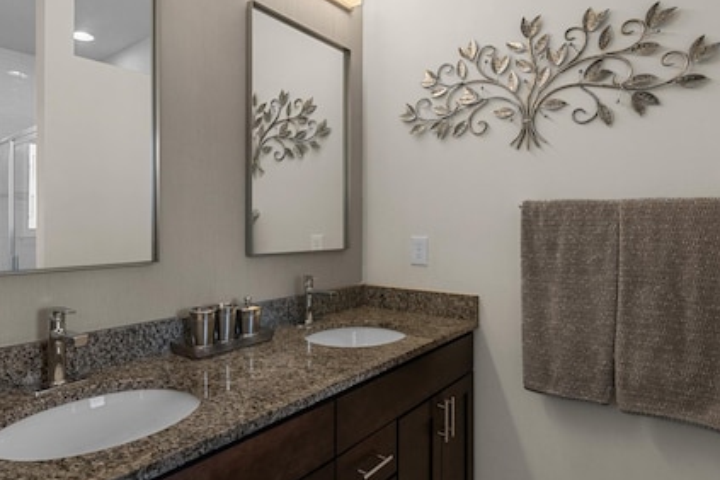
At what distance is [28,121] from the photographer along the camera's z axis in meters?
1.01

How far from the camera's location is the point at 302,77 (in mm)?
1816

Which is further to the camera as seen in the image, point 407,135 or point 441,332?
point 407,135

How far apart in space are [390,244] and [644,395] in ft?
3.41

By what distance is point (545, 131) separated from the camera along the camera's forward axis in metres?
1.72

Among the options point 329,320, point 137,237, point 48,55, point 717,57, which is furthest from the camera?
point 329,320

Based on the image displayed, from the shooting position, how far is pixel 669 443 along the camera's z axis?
61.1 inches

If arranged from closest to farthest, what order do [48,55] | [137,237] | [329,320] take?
1. [48,55]
2. [137,237]
3. [329,320]

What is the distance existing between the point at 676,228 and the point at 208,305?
1410mm

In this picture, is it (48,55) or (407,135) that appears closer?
(48,55)

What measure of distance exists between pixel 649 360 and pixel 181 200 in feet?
4.86

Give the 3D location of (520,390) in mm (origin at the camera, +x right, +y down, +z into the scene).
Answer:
(580, 557, 1802)

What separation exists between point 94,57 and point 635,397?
182cm

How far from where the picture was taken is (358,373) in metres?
1.19

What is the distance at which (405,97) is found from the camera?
2031mm

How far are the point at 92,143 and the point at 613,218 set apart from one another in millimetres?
1552

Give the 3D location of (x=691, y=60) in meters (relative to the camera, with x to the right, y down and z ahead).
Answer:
(0.97, -0.53, 1.48)

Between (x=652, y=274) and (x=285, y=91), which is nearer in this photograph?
(x=652, y=274)

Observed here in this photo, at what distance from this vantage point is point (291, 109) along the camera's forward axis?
1.78 metres

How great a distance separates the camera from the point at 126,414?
1046 millimetres

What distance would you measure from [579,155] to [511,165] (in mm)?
223

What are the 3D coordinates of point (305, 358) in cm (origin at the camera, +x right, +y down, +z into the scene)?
(-16, 34, 132)

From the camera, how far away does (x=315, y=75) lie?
1.89 metres
